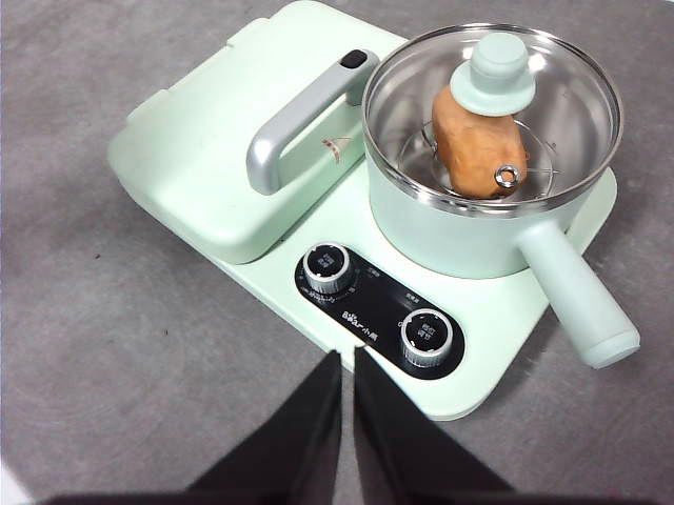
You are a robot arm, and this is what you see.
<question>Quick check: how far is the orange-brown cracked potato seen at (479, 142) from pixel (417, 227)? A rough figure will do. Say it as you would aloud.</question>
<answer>seven centimetres</answer>
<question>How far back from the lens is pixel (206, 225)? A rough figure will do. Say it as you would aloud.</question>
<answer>thirty-four centimetres</answer>
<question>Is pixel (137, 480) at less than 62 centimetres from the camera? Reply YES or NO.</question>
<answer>YES</answer>
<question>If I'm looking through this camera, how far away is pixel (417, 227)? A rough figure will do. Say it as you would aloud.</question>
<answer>thirty-one centimetres</answer>
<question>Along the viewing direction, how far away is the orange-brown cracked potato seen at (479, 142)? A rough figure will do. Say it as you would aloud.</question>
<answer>thirty centimetres</answer>
